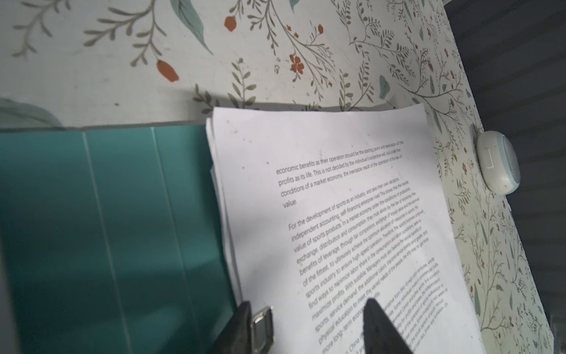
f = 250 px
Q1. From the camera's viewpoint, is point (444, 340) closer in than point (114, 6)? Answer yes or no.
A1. no

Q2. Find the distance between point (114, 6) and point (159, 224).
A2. around 85 mm

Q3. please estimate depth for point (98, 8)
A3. around 104 mm

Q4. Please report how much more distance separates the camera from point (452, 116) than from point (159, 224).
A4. around 260 mm

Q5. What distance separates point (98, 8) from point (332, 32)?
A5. around 160 mm

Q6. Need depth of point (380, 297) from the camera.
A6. around 162 mm

